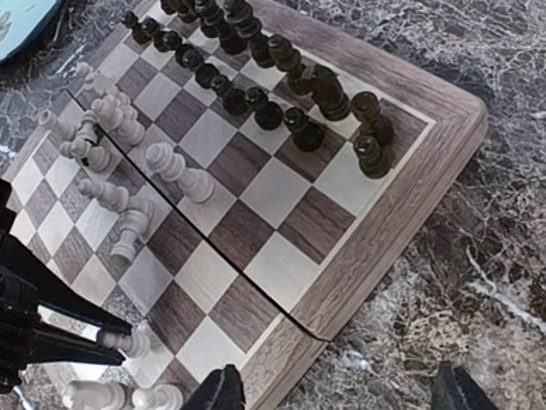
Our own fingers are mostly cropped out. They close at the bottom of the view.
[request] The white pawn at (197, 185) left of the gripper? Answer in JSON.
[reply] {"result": true}
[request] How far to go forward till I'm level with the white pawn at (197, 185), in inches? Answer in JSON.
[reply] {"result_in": 7}
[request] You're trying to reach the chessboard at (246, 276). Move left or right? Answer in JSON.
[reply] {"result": "left"}
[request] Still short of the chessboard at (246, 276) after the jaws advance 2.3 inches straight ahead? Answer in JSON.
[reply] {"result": true}
